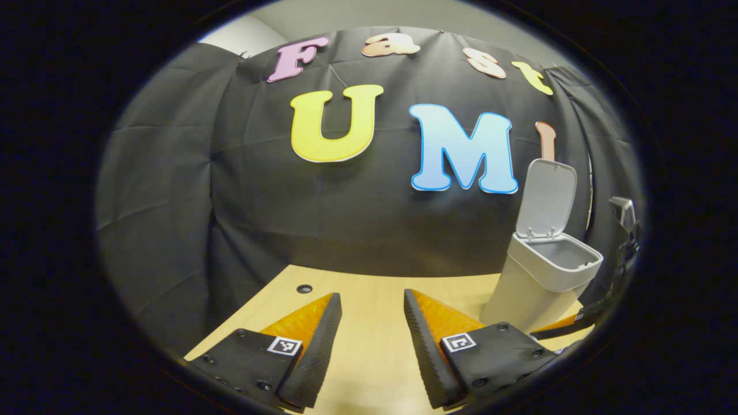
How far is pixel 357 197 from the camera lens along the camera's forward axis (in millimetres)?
612

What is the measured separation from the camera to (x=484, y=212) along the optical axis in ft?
1.86

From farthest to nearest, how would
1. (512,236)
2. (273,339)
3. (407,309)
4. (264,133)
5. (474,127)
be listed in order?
(264,133) > (474,127) > (512,236) > (407,309) > (273,339)

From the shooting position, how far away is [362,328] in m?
0.42

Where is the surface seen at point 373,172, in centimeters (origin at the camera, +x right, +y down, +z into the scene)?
(1.1, -14.8, 58.8)

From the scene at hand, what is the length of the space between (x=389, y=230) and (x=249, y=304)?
58.0 centimetres

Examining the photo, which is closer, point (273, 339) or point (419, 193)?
point (273, 339)

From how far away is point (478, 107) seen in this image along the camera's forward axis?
48.2 cm

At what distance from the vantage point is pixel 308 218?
2.135 feet

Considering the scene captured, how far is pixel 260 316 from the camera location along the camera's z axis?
16.21 inches

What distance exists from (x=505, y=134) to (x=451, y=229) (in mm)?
449

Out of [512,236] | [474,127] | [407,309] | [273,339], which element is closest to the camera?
[273,339]

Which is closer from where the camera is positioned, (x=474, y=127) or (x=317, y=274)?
(x=474, y=127)

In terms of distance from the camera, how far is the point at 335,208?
628 mm

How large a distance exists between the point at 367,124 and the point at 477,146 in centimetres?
37.7

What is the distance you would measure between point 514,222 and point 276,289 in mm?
936

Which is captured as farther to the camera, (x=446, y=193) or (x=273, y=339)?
(x=446, y=193)

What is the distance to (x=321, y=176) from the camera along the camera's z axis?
61.1 centimetres

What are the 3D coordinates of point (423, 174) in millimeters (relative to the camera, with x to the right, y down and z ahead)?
(168, -138, 557)

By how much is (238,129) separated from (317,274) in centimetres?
83.1

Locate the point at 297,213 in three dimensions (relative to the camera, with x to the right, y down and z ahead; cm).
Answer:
(-27.5, 0.4, 65.2)

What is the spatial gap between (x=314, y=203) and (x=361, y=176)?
0.20 metres

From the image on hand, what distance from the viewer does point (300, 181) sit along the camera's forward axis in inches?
24.57
